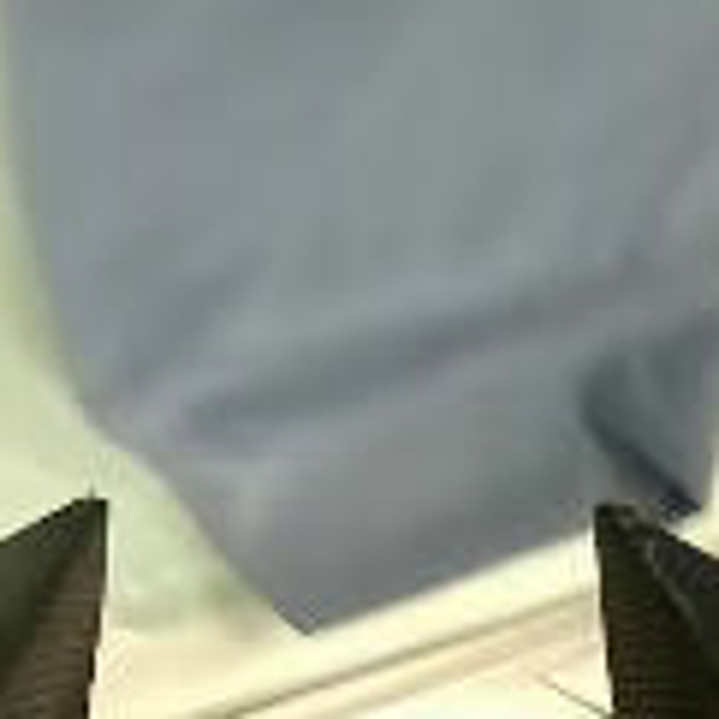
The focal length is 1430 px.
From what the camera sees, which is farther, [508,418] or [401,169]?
[508,418]

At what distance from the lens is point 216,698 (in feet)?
1.288

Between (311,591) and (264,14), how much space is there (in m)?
0.184

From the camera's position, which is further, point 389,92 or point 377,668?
point 377,668

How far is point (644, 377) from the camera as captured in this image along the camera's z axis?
0.397 metres

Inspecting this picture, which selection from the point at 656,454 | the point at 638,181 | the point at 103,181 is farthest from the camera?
the point at 656,454

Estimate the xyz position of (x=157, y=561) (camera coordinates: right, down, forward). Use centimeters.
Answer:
(-4.6, 4.7, 33.0)

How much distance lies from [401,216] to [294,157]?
3.6 centimetres

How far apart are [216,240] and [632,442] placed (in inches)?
7.48

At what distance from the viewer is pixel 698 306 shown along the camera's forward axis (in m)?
0.386

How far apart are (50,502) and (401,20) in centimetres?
12.2

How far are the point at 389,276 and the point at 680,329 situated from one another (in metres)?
0.119

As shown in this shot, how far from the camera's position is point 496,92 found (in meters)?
0.281

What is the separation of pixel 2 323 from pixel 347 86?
7.5cm

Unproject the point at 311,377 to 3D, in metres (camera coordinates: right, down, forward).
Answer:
(-0.010, 0.004, 0.313)

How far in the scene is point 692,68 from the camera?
310mm

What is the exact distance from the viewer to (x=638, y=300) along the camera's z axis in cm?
36.7

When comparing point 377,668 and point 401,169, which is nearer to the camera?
point 401,169

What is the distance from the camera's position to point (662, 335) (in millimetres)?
386

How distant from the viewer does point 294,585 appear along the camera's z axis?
0.371m

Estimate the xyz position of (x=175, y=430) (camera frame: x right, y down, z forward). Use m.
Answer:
(-0.038, 0.015, 0.299)

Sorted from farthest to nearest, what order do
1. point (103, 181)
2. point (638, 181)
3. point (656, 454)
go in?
1. point (656, 454)
2. point (638, 181)
3. point (103, 181)

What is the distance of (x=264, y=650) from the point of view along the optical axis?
38.9 centimetres
